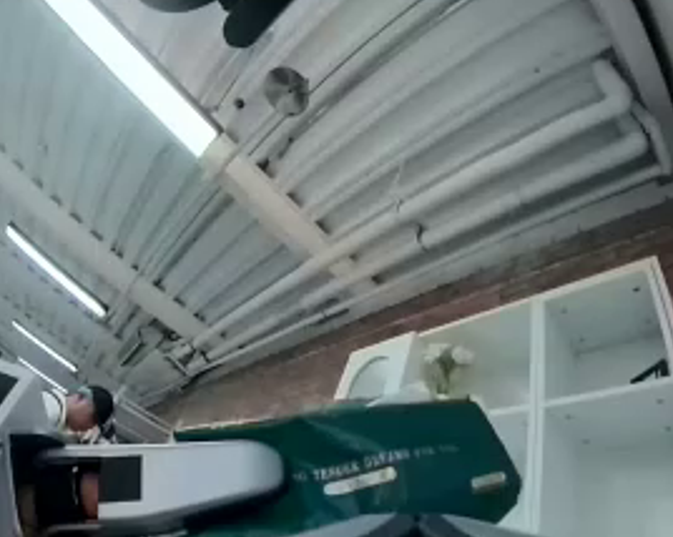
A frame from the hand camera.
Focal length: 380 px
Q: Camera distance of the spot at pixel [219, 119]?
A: 2.1 meters
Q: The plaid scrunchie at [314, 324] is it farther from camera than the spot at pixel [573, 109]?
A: I don't see a plaid scrunchie.
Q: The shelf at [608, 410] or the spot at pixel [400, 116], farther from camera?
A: the spot at pixel [400, 116]
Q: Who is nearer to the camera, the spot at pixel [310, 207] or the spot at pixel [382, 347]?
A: the spot at pixel [382, 347]
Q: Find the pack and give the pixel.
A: [345, 465]
